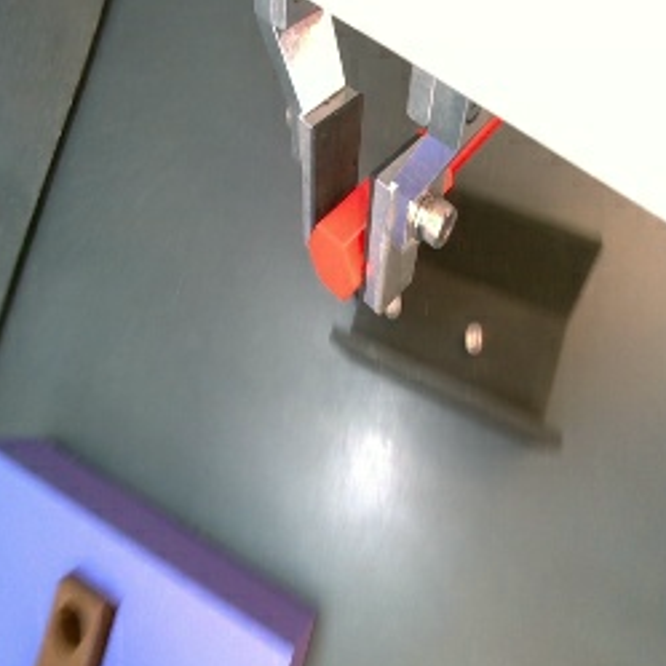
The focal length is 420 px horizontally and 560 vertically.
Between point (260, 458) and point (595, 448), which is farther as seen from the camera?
point (260, 458)

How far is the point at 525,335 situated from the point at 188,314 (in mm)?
224

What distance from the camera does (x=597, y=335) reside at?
0.244 m

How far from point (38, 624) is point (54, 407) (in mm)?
123

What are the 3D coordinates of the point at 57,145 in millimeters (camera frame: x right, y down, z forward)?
(-231, -118, 347)

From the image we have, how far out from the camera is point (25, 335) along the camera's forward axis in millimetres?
330

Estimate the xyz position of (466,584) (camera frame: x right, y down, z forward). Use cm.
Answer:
(7.8, 11.0, 24.1)

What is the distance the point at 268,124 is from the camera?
30.7cm

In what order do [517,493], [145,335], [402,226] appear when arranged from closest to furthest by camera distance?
[402,226]
[517,493]
[145,335]

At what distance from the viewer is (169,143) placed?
0.323 m

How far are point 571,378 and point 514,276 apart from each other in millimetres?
56

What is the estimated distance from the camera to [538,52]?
64 mm

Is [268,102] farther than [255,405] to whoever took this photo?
Yes

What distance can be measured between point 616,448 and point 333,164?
8.10 inches

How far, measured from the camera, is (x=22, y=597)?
240mm

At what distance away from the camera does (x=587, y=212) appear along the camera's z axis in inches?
9.97

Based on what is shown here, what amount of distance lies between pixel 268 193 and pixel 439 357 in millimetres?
147

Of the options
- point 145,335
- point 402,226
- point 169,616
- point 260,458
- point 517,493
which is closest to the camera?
point 402,226

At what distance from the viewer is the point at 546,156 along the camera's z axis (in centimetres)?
26.2

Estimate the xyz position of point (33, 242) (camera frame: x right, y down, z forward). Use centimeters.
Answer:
(-24.7, -5.6, 34.0)

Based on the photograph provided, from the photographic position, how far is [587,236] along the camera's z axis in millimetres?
217

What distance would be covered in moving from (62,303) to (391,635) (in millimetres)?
302
